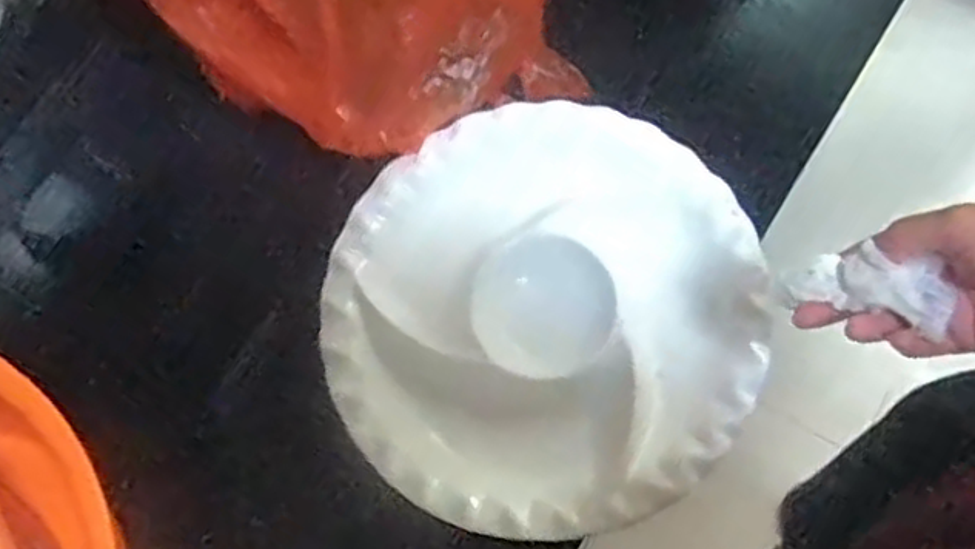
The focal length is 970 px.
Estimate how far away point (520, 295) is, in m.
0.627
